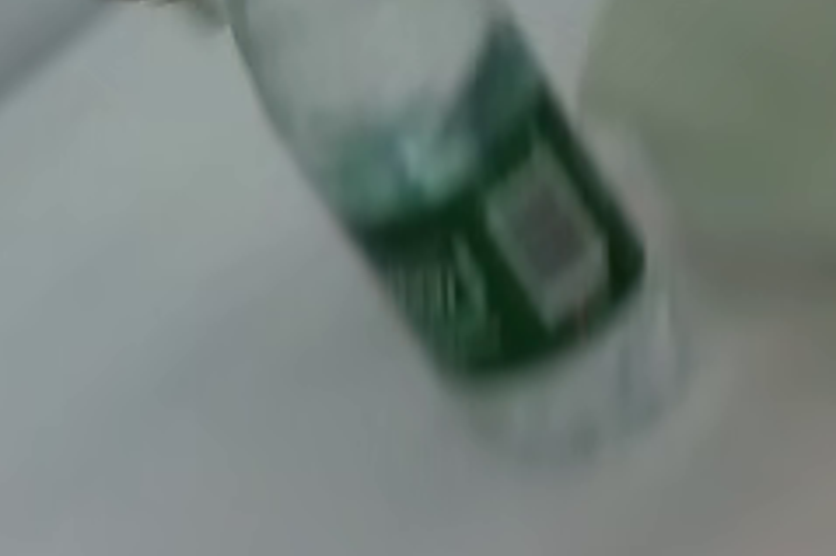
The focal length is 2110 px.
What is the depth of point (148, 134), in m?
0.805
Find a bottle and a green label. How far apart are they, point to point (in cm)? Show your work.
Bottle: at (407, 99), depth ≈ 46.2 cm
Green label: at (508, 267), depth ≈ 47.3 cm
Offset across the image ≈ 4.5 cm
Depth offset = 47.3 - 46.2 = 1.1 cm
Straight-line distance = √(offset across the image² + depth offset²) = √(4.5² + 1.1²) = 4.6 cm
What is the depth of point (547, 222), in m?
0.474
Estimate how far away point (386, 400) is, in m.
0.565
